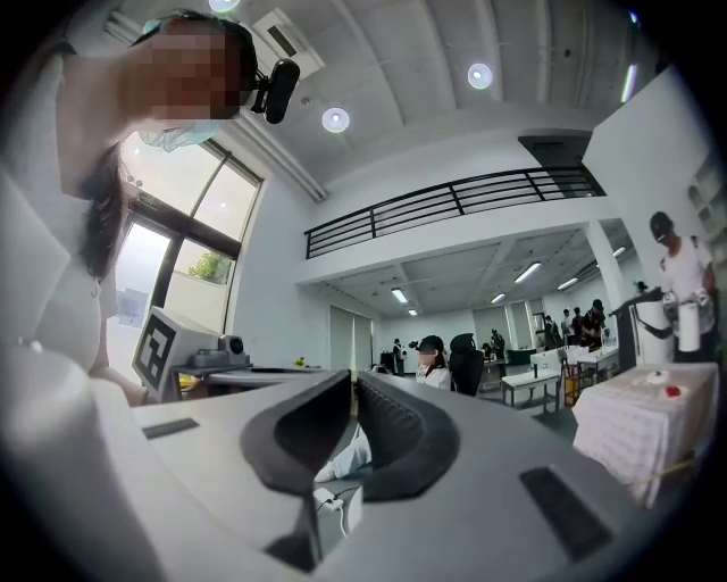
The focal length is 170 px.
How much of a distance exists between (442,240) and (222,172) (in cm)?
381.1

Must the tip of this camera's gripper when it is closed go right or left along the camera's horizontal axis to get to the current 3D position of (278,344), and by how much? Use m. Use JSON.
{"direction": "left", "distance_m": 1.269}

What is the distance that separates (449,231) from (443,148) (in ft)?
7.454

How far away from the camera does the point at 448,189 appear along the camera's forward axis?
8.210ft

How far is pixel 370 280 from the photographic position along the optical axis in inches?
142.78

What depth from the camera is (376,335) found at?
5.468 meters

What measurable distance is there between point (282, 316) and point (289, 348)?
54.2cm

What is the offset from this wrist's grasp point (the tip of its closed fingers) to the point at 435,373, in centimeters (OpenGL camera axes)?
(50.1, -49.2, -89.6)

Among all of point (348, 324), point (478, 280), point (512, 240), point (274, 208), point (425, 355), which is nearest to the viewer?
point (425, 355)

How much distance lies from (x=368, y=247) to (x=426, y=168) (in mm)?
2032

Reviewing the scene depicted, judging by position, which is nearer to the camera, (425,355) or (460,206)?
(425,355)

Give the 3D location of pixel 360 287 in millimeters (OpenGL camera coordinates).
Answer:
(17, 68, -4010)

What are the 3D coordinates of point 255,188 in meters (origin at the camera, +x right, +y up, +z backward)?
(-2.081, 2.022, -2.800)

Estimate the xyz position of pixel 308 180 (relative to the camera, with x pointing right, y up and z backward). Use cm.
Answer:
(-112.9, 241.0, -330.9)

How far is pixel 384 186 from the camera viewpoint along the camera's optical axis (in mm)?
3071

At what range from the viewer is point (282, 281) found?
9.188 feet

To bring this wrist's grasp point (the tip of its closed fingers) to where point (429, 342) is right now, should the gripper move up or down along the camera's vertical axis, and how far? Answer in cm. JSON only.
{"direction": "down", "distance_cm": 33.0}

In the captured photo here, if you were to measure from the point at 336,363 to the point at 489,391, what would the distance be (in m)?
3.395

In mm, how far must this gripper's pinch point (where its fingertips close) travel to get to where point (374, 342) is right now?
5620

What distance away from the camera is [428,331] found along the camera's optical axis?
4.831m

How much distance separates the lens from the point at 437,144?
2.818 metres

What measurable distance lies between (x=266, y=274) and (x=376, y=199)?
240.3cm

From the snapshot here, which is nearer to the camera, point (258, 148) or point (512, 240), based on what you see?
point (512, 240)

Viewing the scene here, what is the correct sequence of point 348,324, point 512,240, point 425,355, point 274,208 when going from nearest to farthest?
point 425,355 < point 512,240 < point 274,208 < point 348,324

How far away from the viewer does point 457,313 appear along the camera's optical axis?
4.636 meters

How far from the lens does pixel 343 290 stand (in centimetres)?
419.0
